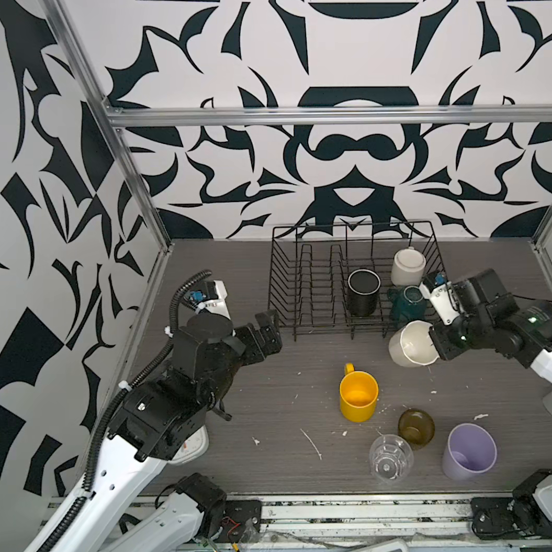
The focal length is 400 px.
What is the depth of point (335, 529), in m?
0.75
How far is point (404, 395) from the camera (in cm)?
93.4
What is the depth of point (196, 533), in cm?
63.6
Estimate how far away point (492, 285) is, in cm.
57.4
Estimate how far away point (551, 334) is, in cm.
50.3
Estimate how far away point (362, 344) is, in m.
1.01
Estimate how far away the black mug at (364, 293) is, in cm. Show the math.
Edges: (364, 270), (364, 316)
Actual size ≈ 12.1 cm
Apparent size = 316 - 270 = 46 px
Distance = focal length × actual size / apparent size = 400 × 12.1 / 46 = 105.2 cm
